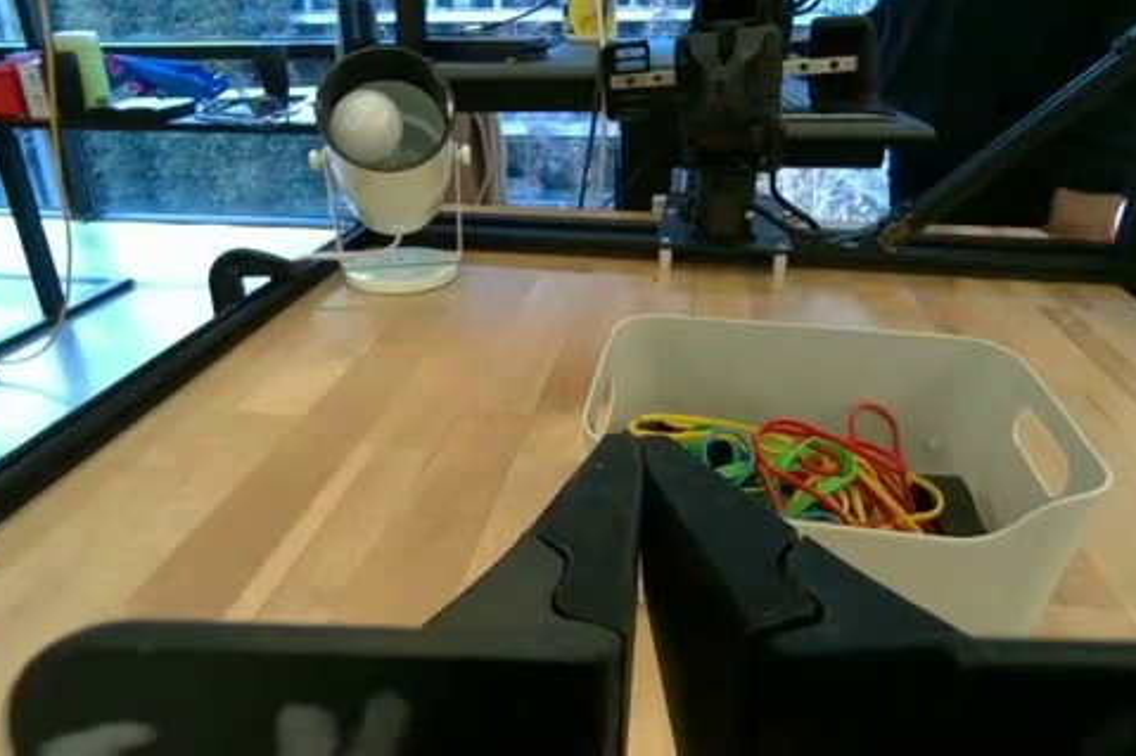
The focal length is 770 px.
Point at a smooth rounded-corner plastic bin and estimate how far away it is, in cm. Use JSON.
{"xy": [755, 373], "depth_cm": 40.7}
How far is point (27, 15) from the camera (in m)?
3.325
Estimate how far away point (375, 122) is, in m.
0.686
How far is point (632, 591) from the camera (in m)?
0.065
